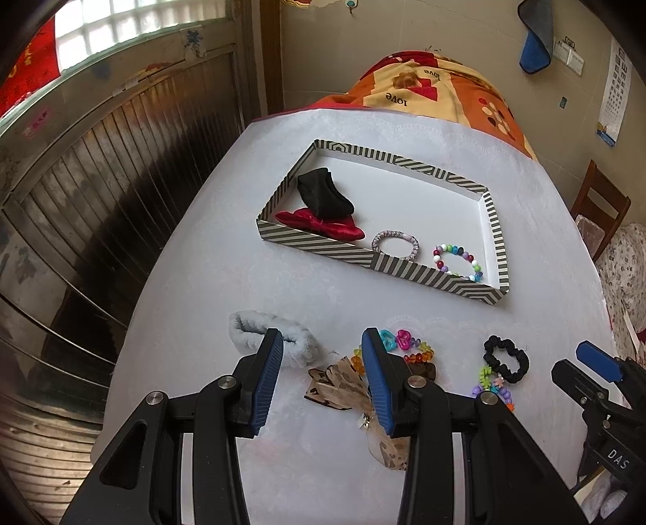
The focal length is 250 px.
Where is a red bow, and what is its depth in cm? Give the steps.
Pixel: (323, 226)
Edge pixels: (275, 214), (363, 232)
Size in the image = √((363 - 275)² + (232 - 214)²) = 90 px
Physical size ≈ 10.8 cm
Depth = focal length × physical size / size in the image = 250 × 10.8 / 90 = 30.0 cm
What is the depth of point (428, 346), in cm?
23.8
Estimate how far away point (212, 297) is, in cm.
27.1
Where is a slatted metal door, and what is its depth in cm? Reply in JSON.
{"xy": [121, 182], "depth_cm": 28.5}
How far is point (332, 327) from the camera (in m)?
0.26
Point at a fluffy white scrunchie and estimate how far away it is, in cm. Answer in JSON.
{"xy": [250, 327], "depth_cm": 21.5}
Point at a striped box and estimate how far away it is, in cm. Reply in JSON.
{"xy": [404, 275], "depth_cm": 28.5}
